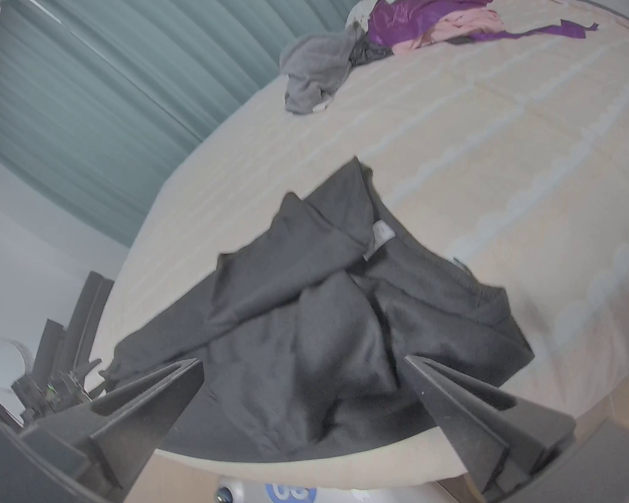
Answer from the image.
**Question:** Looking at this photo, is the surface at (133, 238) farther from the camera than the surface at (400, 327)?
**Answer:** Yes.

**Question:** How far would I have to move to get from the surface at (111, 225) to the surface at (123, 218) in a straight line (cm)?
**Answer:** Approximately 21.8 cm.

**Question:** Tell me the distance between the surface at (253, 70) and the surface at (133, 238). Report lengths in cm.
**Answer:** Straight line: 208.2 cm.

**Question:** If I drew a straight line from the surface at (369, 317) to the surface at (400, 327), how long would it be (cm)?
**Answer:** 1.9 cm or so.

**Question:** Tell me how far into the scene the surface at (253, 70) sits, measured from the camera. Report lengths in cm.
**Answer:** The camera is 112.3 cm from the surface at (253, 70).

